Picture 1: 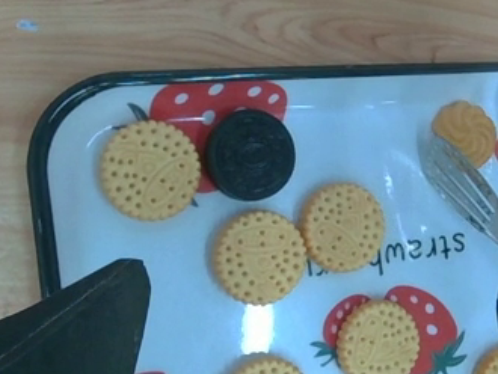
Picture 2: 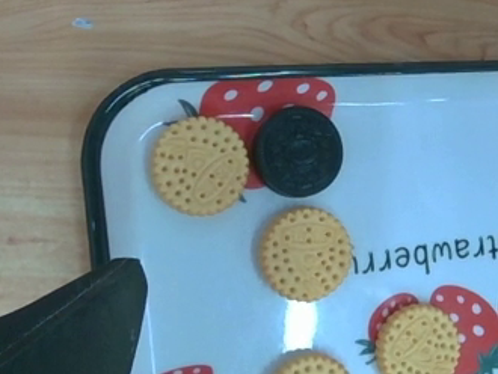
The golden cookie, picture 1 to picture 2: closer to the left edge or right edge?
Right edge.
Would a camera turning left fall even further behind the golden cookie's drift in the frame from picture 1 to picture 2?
Yes.
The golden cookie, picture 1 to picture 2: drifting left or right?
Right.
